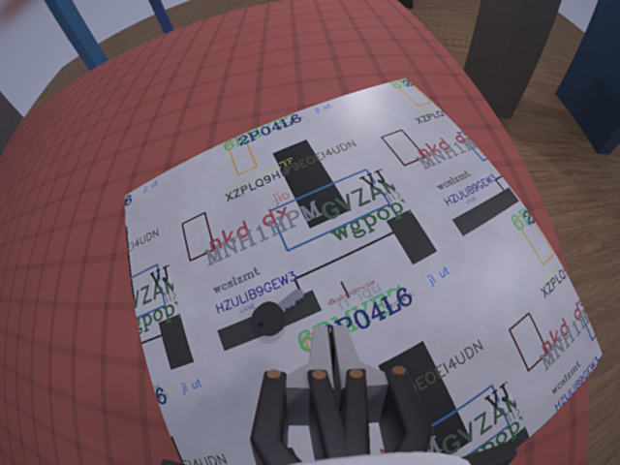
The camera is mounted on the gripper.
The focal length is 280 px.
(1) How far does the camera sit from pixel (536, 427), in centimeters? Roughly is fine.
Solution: 12 centimeters.
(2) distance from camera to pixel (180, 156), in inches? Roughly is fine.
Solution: 11 inches.
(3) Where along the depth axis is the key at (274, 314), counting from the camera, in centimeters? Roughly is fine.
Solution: 19 centimeters.
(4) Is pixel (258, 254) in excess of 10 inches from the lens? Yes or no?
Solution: No.
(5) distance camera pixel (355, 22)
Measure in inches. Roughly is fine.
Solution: 15 inches.
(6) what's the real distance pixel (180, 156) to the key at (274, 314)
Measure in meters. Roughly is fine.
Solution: 0.20 meters.
